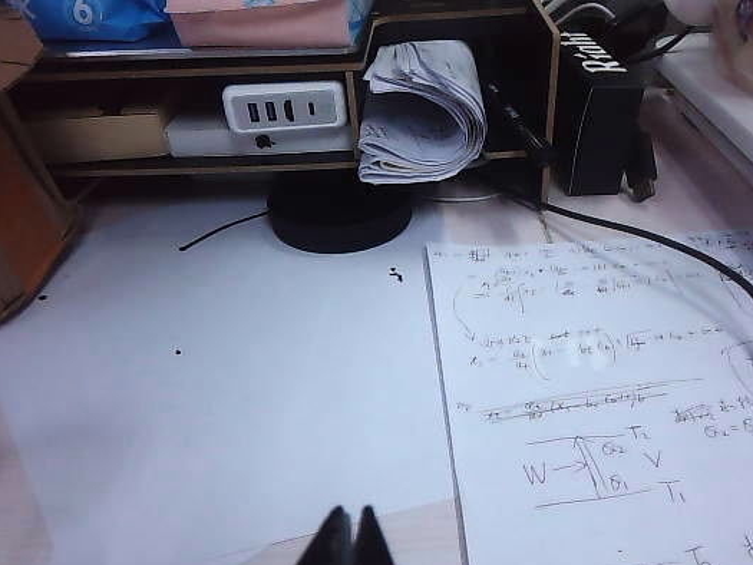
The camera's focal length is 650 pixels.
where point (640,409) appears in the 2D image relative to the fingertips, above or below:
above
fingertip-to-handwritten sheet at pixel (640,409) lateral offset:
11 centimeters to the right
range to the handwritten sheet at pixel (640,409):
30 centimeters
